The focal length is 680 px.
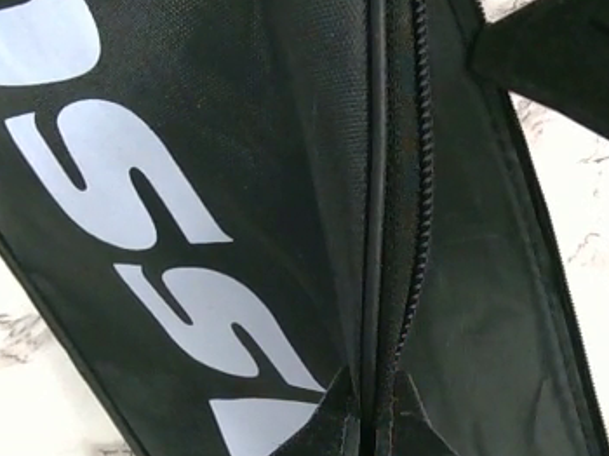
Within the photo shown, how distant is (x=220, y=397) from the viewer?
0.754 ft

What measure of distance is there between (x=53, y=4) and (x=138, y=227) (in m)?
0.061

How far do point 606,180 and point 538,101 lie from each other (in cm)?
19.4

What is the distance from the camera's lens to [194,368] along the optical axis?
23.2 cm

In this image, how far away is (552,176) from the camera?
33.3 cm

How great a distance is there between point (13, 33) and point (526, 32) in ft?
0.454

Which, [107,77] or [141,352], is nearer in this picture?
[107,77]

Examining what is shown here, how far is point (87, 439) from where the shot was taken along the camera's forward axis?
0.888 feet

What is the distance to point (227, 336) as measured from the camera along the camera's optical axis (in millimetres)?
208

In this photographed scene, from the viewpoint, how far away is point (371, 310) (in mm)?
109

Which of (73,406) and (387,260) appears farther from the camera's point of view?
(73,406)

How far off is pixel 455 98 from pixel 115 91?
8.9 cm

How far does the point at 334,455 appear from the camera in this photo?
0.304 feet

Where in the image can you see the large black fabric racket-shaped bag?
(194, 134)

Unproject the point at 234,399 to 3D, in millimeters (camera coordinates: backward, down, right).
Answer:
(-224, 56, -23)

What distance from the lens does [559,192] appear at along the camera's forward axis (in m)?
0.335

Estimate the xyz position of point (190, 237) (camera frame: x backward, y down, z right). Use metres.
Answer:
(-0.195, 0.003, -0.031)

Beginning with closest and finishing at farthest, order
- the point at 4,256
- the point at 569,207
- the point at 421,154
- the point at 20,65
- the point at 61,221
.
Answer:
the point at 421,154, the point at 20,65, the point at 61,221, the point at 4,256, the point at 569,207
